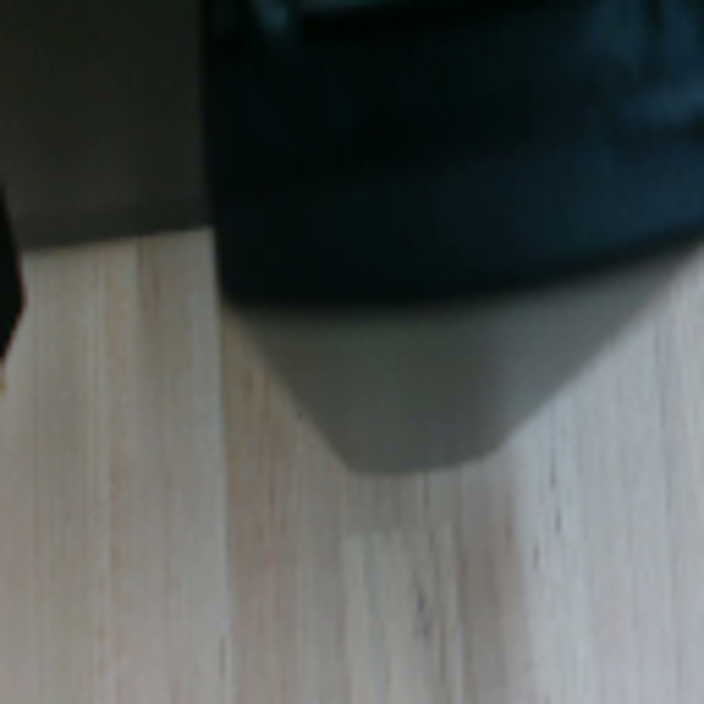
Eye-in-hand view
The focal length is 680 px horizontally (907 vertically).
From the viewpoint of this photo, the surface at (x=464, y=574) is 18.9 cm away.
From the viewpoint of this photo, the surface at (x=563, y=453) is 19.0 cm away.
The straight-line distance between the surface at (x=57, y=657) and the surface at (x=464, y=574) is 11.6 cm.
The distance between the lens and the surface at (x=673, y=541) is 18.6 cm.
The surface at (x=448, y=591) lies at roughly 18.9 cm from the camera.
From the lens, the surface at (x=195, y=393) is about 19.6 cm away.
Looking through the camera, the surface at (x=57, y=657) is about 19.4 cm away.
The distance from the surface at (x=563, y=453) to the surface at (x=673, y=541) is 3.4 cm.
